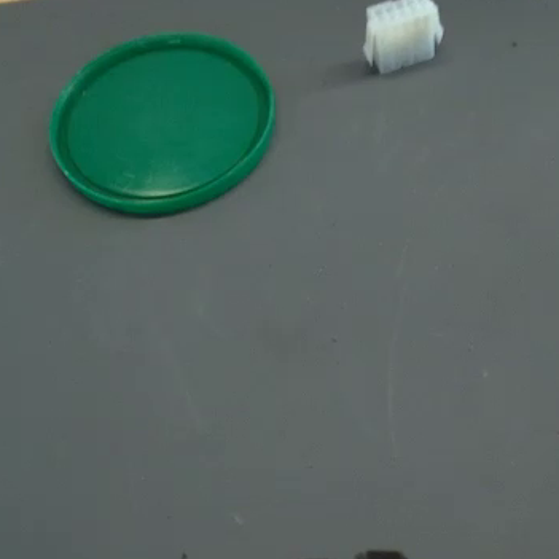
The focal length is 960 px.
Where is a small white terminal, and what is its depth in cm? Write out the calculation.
Location: (403, 34)
Opposite edges: (363, 44), (441, 20)
Size in pixels = √((441 − 363)² + (44 − 20)²) = 82 px
Real size ≈ 3.1 cm
Distance = focal length × real size ÷ size in pixels = 960 × 3.1 ÷ 82 = 36.3 cm
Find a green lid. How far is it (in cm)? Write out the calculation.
Location: (163, 123)
Opposite edges: (54, 160), (272, 87)
Size in pixels = √((272 − 54)² + (160 − 87)²) = 230 px
Real size ≈ 8.8 cm
Distance = focal length × real size ÷ size in pixels = 960 × 8.8 ÷ 230 = 36.7 cm
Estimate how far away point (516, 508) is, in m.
0.291
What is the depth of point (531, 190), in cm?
34.8
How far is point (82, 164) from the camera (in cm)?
37.2
